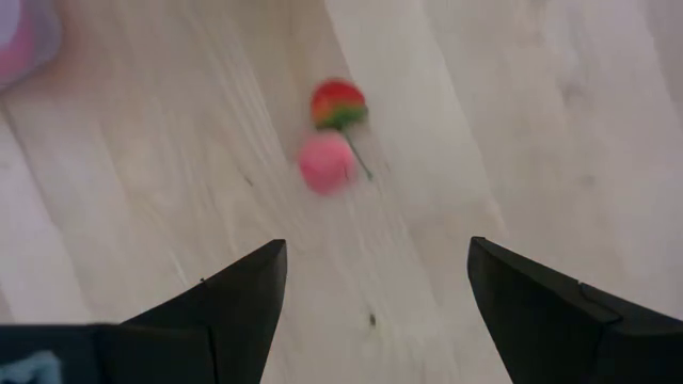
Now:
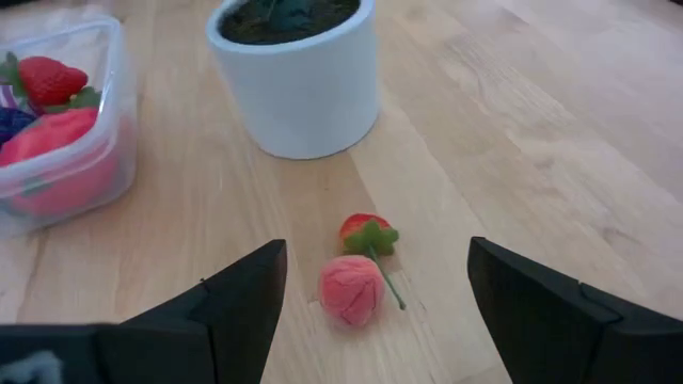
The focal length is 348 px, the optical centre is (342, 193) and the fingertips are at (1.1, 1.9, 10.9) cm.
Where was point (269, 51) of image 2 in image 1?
out of view
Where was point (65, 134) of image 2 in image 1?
out of view
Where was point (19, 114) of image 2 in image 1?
out of view
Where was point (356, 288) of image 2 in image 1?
[330, 172]
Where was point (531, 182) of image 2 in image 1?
[518, 24]
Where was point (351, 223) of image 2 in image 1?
[324, 100]
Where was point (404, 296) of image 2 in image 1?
[372, 161]
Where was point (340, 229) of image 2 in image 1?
[313, 99]
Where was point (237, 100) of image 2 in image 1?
out of view
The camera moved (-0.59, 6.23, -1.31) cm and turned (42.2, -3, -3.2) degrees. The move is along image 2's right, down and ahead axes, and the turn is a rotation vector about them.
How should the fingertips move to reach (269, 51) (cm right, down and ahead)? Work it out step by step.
In image 1: out of view, so can't triangulate
Depth by eye ~ 16.5 cm
Right of the camera = (x - centre x) * depth / focal length = (269 - 342) * 16.5 / 348 = -3.5 cm
Down from the camera = (y - centre y) * depth / focal length = (51 - 193) * 16.5 / 348 = -6.7 cm
Offset = (right, down, depth) - fingertips = (-3.5, -6.7, 16.5) - (1.1, 1.9, 10.9) = (-4.6, -8.6, 5.6) cm
If I closed now, would that point be between the fingertips? no
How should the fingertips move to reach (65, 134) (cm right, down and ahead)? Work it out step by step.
In image 1: out of view, so can't triangulate
Depth by eye ~ 18.5 cm
Right of the camera ~ -15.0 cm
Down from the camera ~ -3.2 cm
Offset = (right, down, depth) - fingertips = (-15.0, -3.2, 18.5) - (1.1, 1.9, 10.9) = (-16.1, -5.1, 7.6) cm
If I closed now, would that point be between the fingertips? no
